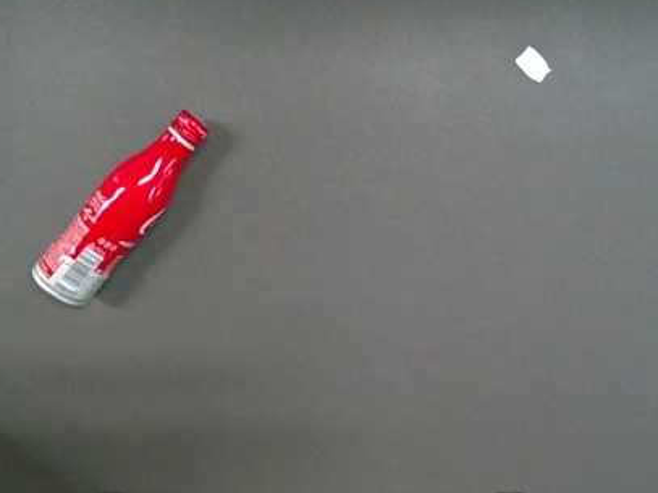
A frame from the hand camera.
From where this photo was taken, how far away is point (170, 13), in centimetres? A rough figure will do. Digits only.
54
please estimate depth for point (351, 476)
Measure in centimetres. A rough figure will do. Digits only.
58
What depth does the camera see point (440, 280) at, in centimetres? A rough figure will do. Digits only.
56
the depth at point (256, 173), in centimetres? A rough figure will do. Digits only.
55
From the camera, how far is point (154, 80), in centimetres? A rough figure will do. Digits only.
55
